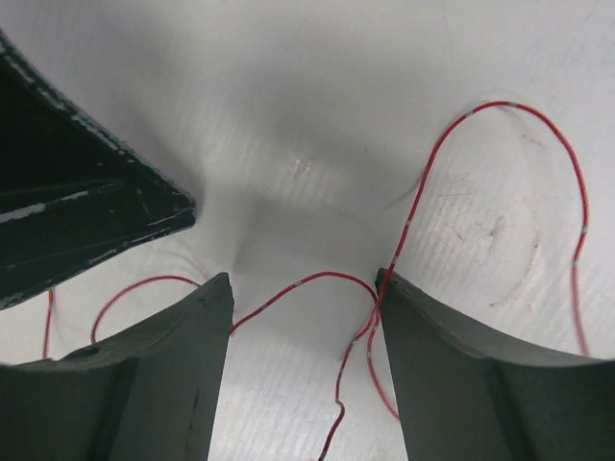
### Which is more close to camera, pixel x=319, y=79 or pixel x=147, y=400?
pixel x=147, y=400

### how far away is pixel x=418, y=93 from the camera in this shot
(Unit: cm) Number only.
14.0

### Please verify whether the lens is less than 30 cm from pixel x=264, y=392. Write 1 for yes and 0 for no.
1

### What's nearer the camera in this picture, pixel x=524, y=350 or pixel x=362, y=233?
pixel x=524, y=350

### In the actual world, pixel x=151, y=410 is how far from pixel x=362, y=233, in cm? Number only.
10.1

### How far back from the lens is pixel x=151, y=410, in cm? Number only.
7.2

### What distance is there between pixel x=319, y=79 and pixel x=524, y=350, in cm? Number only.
11.4

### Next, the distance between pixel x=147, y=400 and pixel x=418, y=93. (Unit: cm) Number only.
13.1

